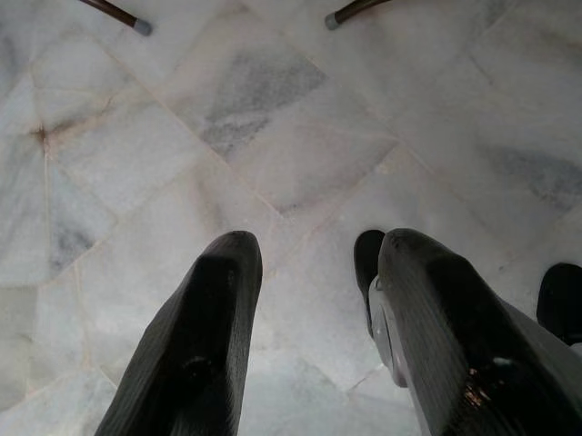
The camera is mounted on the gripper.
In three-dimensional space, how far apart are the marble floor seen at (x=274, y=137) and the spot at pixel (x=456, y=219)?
36.5 centimeters

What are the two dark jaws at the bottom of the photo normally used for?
They are used for gripping and picking up objects.

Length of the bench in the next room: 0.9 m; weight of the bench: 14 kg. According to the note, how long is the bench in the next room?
The bench in the next room is 0.9 m long.

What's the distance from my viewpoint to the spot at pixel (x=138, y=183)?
74.7 centimeters

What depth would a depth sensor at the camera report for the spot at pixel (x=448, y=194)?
65.9 centimeters

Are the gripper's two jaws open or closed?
Open

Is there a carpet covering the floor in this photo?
No, there isn't.

